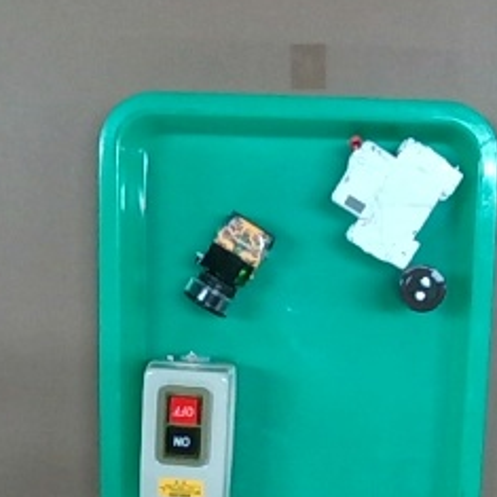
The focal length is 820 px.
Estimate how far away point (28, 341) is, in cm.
58.0
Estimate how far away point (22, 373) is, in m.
0.583
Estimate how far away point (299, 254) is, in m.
0.570
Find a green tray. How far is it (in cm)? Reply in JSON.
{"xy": [360, 413], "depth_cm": 58.7}
